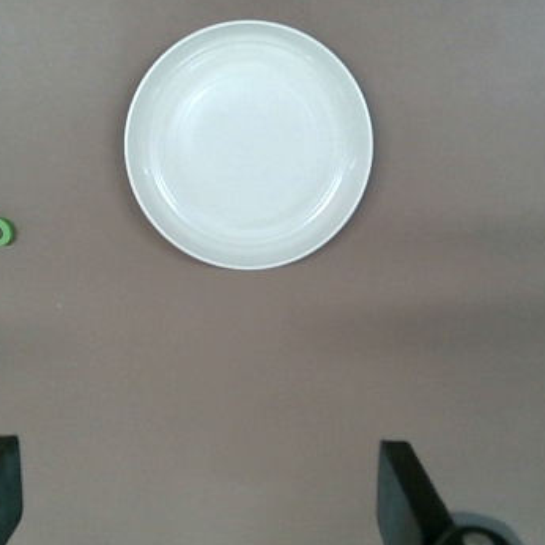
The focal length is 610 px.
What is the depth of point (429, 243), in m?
0.524
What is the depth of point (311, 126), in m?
0.501
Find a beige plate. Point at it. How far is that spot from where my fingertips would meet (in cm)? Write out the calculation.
Where the fingertips would meet: pixel (204, 454), depth ≈ 16.4 cm
Beige plate: pixel (249, 145), depth ≈ 50.5 cm
Forward = object depth − fingertip depth = 50.5 − 16.4 = 34.1 cm
Right of the fingertips ≈ 1.5 cm
Down from the fingertips ≈ -13.2 cm
Distance = √(forward² + right² + down²) = √(34.1² + 1.5² + (-13.2)²) = 36.6 cm
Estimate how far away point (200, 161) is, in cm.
50.8
